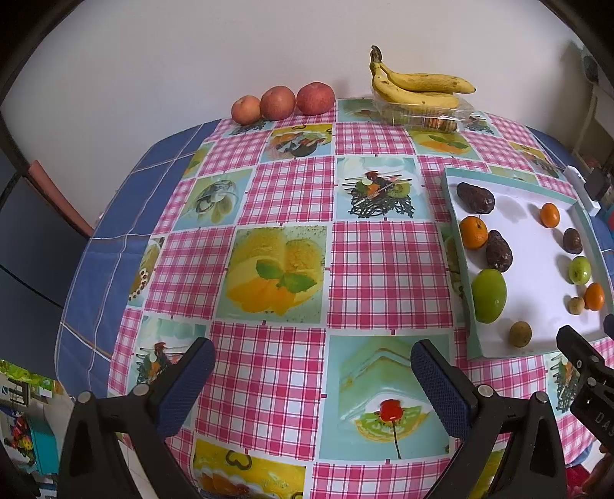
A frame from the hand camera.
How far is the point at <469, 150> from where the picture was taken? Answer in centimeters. Estimated at 29 centimeters.
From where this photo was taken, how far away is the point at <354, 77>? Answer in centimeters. I'd say 39 centimeters.
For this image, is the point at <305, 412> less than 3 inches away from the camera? no
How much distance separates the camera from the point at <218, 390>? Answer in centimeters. The depth is 20 centimeters.
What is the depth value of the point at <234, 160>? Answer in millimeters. The point at <234, 160> sits about 362 millimeters away.
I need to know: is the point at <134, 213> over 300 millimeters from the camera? yes
